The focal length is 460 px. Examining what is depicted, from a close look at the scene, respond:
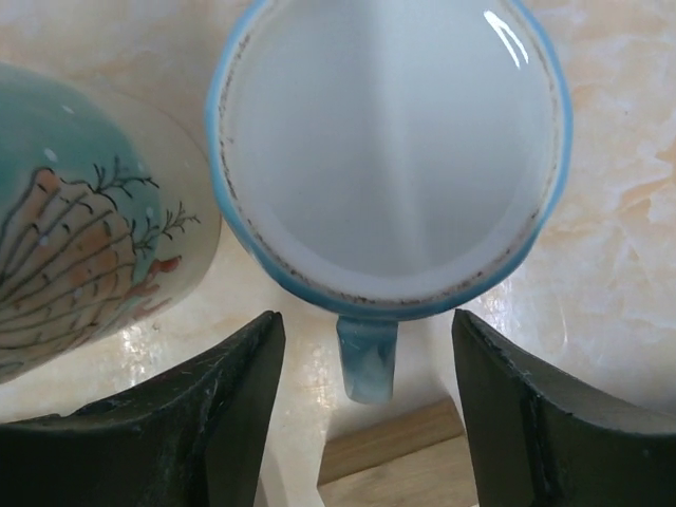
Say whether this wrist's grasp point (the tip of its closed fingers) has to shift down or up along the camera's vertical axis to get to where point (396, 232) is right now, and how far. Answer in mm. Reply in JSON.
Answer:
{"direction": "up", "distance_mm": 26}

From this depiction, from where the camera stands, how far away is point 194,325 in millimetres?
196

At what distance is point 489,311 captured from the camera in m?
0.186

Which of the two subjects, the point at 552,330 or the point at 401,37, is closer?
the point at 401,37

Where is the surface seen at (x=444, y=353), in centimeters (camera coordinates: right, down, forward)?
(4.5, 4.2, 19.0)

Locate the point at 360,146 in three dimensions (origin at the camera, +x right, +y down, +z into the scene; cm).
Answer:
(0.5, -2.3, 10.0)

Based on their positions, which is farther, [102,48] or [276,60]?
[102,48]

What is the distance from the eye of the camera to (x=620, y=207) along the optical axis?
0.576ft

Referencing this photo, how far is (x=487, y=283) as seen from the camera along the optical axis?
0.099 m

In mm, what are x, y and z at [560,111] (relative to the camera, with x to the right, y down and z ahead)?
(48, -31, 94)

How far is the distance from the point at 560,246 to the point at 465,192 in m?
0.104

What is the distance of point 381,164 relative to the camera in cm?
9.9

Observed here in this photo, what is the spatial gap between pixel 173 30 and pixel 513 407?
178 millimetres

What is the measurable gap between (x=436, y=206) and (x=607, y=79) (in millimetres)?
124

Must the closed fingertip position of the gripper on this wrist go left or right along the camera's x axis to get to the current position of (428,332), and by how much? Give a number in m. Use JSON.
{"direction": "right", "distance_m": 0.028}

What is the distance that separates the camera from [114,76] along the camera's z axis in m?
0.185

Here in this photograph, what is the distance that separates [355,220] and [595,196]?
0.126m

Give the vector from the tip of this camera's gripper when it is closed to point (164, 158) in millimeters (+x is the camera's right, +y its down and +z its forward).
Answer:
(-65, -52, 4)

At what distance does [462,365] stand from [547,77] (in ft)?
0.256

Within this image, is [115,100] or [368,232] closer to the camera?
[368,232]

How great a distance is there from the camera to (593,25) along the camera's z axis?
0.549 ft

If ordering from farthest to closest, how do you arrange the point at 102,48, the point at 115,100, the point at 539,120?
the point at 102,48, the point at 115,100, the point at 539,120

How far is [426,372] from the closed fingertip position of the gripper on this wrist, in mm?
59

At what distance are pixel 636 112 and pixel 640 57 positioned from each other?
21 mm

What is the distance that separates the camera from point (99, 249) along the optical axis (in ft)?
0.382

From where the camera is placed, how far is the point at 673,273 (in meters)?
0.178

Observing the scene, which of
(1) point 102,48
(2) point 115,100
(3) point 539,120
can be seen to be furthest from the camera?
(1) point 102,48
